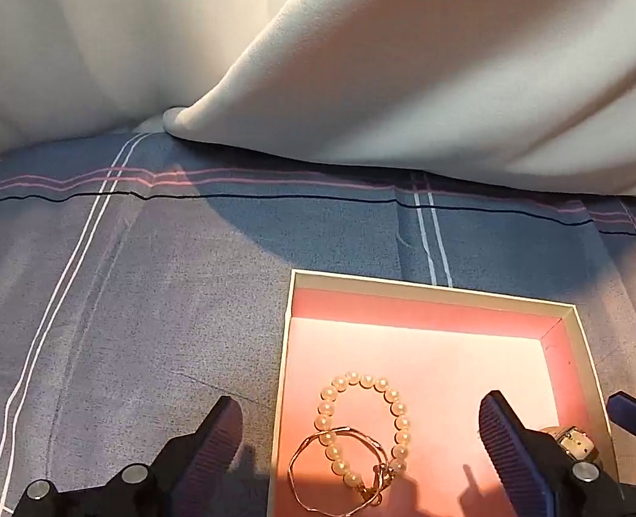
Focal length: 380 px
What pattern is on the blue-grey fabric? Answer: thin white, pink and dark lines crossing
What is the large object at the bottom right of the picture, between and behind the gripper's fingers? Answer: a shallow box with a pink inside
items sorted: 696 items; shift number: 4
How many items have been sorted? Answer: 696 items
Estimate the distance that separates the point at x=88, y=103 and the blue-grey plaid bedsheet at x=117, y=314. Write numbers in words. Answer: Ten inches.
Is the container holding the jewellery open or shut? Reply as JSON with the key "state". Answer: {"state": "open"}
